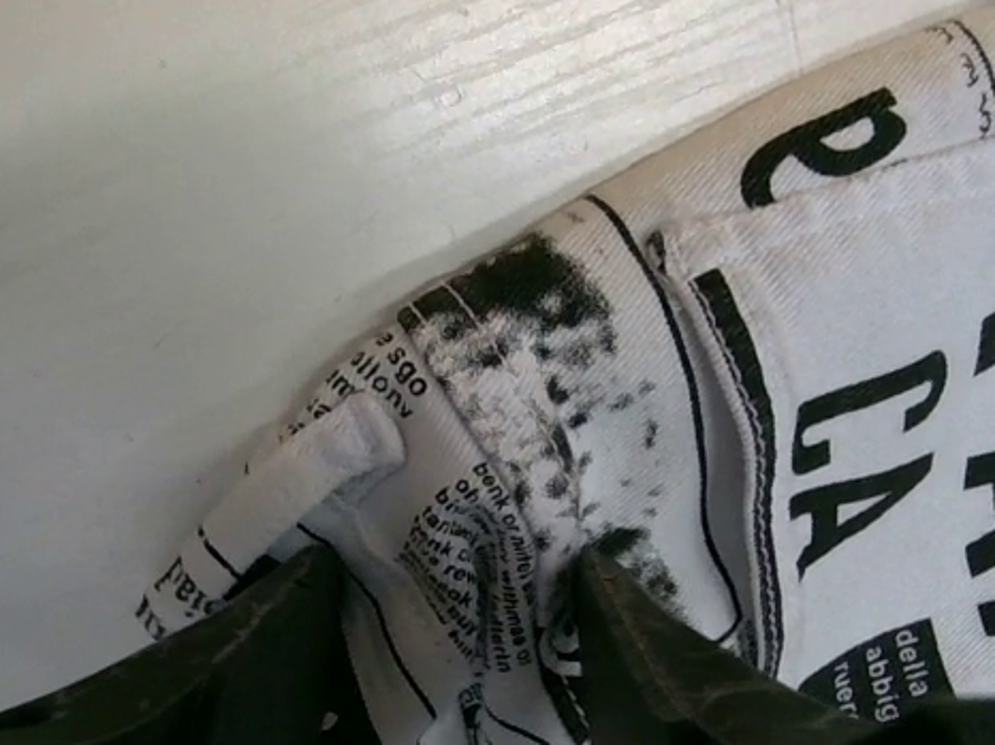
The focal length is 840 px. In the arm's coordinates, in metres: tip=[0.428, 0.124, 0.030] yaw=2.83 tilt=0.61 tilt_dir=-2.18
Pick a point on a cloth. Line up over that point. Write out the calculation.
Cloth: at (840, 368)
Where the gripper would land: (455, 571)
Gap right in the image ≈ 0.067 m
Gap up in the image ≈ 0.035 m
Image right, in the arm's axes = (cos(yaw), sin(yaw)) = (cos(2.83), sin(2.83)) = (-0.952, 0.307)
Image up, in the arm's axes = (-sin(yaw), cos(yaw)) = (-0.307, -0.952)
Move = gap right * image right + gap up * image up = 0.067 * (-0.952, 0.307) + 0.035 * (-0.307, -0.952) = (-0.075, -0.013) m
New position = tip + move = (0.428, 0.124) + (-0.075, -0.013) = (0.353, 0.111) m
Distance to move = sqrt((-0.075)^2 + (-0.013)^2) = 0.076 m
Lined up before the move (within 0.02 m)? 0.076 >= 0.02, so no
